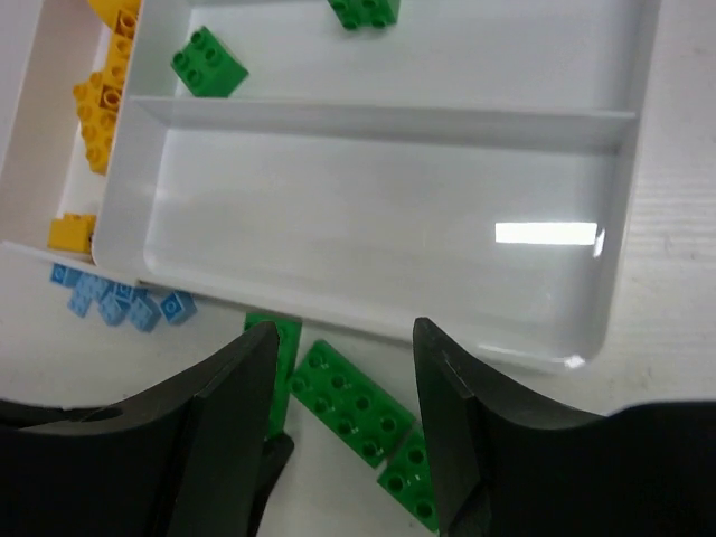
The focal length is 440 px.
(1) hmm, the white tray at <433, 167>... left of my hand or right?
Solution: Right.
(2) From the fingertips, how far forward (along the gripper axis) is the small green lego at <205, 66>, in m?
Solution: 0.174m.
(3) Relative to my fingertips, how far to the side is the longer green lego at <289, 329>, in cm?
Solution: Left 3.3cm.
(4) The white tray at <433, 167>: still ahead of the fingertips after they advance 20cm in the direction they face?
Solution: No.
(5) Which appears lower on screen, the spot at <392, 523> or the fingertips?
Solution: The spot at <392, 523>.
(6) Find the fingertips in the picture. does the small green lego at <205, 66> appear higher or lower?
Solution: Higher.
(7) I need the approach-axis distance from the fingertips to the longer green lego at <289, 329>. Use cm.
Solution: 4.7cm.
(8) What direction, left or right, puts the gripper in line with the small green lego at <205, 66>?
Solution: Left.
